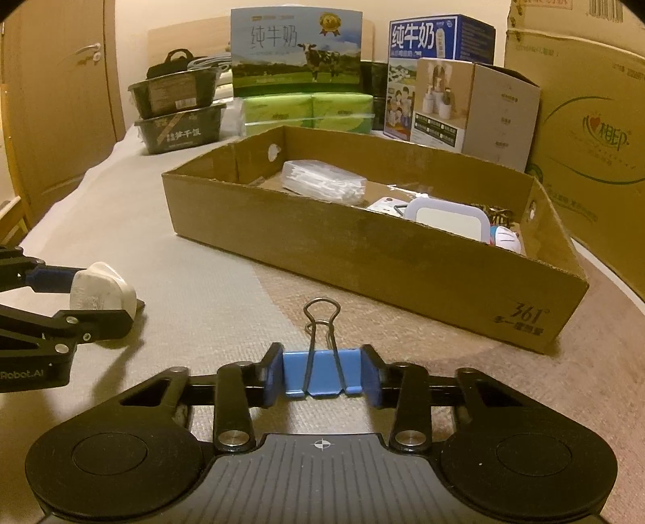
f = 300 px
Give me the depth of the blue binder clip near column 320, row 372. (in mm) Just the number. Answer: 139
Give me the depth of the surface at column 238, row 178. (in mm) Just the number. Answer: 329
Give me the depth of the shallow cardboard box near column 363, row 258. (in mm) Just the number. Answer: 188
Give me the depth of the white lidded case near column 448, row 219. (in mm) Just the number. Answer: 192
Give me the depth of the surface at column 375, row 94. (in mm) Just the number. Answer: 601
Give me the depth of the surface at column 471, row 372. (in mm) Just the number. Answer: 84
